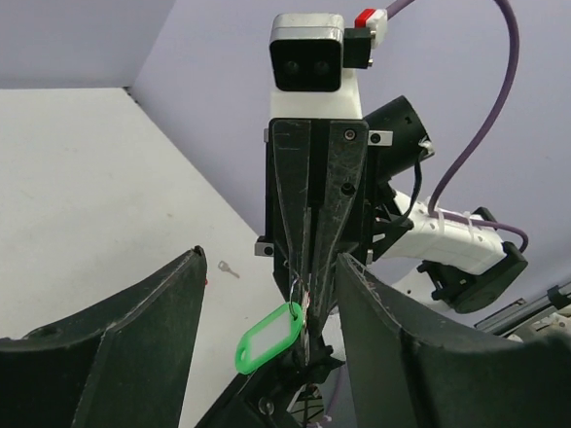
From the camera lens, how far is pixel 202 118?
963 mm

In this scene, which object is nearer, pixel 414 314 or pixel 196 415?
pixel 414 314

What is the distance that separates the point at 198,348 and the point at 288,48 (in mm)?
543

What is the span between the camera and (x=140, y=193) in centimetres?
77.7

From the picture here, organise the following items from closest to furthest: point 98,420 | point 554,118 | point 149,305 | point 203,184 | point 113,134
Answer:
point 98,420, point 149,305, point 554,118, point 113,134, point 203,184

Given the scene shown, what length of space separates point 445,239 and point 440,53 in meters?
0.449

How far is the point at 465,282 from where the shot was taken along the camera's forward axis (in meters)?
0.499

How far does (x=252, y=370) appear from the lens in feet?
0.573

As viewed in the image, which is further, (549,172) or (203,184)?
(203,184)

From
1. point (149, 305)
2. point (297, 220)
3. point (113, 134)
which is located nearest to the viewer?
point (149, 305)

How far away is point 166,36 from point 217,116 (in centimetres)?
23.7

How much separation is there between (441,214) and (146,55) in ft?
2.834

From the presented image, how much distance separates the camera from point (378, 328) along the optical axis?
0.083 m

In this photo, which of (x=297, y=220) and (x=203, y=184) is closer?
(x=297, y=220)

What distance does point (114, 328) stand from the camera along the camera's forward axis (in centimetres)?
7.6

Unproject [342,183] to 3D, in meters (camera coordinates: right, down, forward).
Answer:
(0.032, -0.017, 0.216)

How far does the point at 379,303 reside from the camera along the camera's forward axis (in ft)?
0.302

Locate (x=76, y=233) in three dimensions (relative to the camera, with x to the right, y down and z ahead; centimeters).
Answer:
(-34.5, 3.3, 62.3)

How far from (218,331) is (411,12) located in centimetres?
68.6

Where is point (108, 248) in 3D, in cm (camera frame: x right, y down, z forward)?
(-30.1, 5.9, 64.4)

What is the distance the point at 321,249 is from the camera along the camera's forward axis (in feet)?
0.648

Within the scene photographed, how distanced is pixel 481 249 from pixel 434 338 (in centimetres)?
42.6

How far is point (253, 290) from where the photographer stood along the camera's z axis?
804 mm
